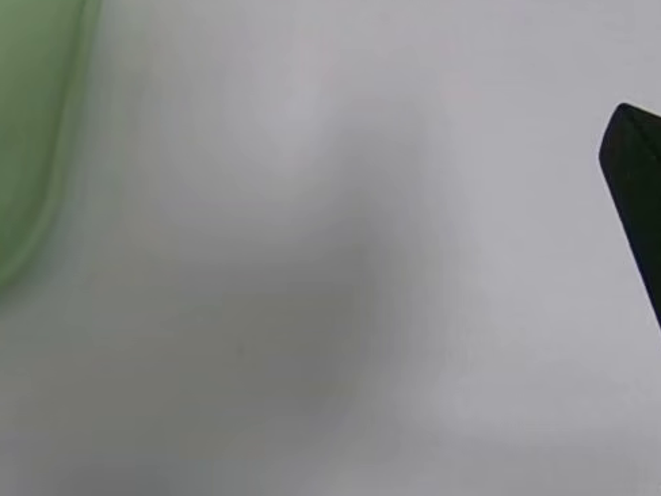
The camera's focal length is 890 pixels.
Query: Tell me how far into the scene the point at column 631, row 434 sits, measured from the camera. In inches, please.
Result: That's 9.1 inches.
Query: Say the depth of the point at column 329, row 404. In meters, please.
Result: Close to 0.225 meters.
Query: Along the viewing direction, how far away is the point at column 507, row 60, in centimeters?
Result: It's 25.0 centimeters away.
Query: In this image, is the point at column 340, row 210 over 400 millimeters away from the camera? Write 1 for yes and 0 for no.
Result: 0
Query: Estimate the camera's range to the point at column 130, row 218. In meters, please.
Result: It's about 0.231 meters away.
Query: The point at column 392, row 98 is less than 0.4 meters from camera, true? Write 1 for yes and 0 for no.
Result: 1
